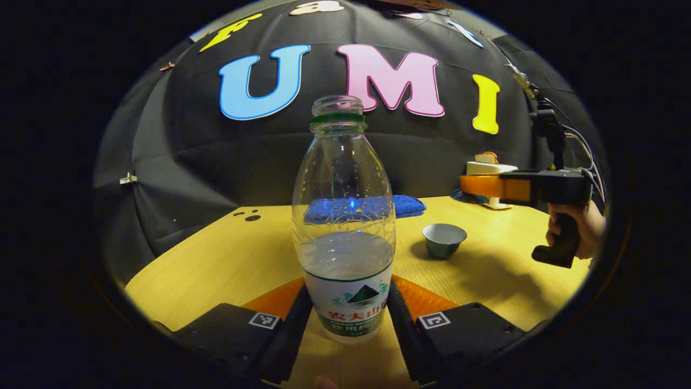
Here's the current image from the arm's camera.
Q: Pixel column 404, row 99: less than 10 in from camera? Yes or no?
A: No.
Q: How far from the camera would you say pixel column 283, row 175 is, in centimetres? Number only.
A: 54.6
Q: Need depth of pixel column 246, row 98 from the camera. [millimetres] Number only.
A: 387
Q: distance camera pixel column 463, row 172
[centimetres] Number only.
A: 59.2
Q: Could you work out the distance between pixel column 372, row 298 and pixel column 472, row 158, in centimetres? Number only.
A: 71.9
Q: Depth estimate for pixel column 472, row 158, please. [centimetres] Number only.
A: 56.2
